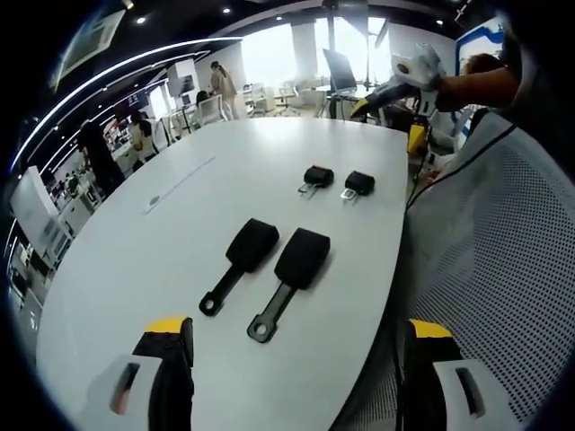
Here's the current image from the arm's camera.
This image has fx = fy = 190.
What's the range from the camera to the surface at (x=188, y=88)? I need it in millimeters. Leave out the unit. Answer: 2470
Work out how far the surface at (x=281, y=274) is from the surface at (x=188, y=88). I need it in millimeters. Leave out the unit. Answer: 4125
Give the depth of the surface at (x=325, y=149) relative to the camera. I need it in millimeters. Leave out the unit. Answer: 503
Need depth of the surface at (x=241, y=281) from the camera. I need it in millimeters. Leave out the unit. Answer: 248
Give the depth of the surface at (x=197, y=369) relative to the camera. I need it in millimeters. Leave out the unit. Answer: 162
